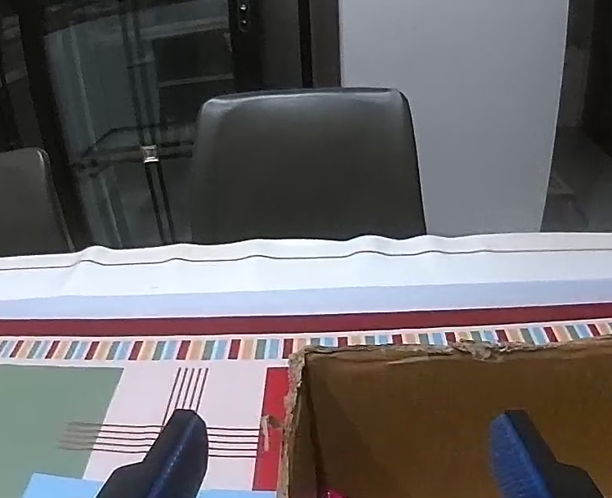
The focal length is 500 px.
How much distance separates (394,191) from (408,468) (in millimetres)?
598

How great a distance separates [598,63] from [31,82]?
3.170 m

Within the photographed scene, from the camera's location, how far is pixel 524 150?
4.115 feet

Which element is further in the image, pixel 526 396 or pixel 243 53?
pixel 243 53

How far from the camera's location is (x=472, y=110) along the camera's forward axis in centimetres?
121.3

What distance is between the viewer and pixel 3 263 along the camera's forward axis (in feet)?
2.022

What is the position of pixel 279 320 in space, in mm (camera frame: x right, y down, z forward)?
(-26, 67, 469)

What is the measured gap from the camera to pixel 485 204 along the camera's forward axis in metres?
1.347

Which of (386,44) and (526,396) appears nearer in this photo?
(526,396)

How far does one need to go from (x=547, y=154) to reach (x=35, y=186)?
1.224m

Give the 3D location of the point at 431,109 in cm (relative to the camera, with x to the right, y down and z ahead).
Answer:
(31.2, -35.9, 121.9)

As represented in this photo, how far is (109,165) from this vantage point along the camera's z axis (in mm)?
1492

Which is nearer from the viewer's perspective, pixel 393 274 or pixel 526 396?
pixel 526 396

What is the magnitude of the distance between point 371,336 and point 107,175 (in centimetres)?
132.0

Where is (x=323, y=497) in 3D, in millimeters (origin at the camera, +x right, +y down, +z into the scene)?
(7, 132, 244)

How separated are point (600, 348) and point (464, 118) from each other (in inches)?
44.12

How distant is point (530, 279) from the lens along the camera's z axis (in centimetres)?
49.3

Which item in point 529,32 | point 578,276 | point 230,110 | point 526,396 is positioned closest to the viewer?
point 526,396

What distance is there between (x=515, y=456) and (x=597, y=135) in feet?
11.314

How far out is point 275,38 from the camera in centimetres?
125.5

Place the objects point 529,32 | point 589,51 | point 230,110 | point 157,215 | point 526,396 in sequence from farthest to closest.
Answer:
point 589,51 → point 157,215 → point 529,32 → point 230,110 → point 526,396

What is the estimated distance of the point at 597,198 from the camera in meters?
2.200

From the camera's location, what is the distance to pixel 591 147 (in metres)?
2.839
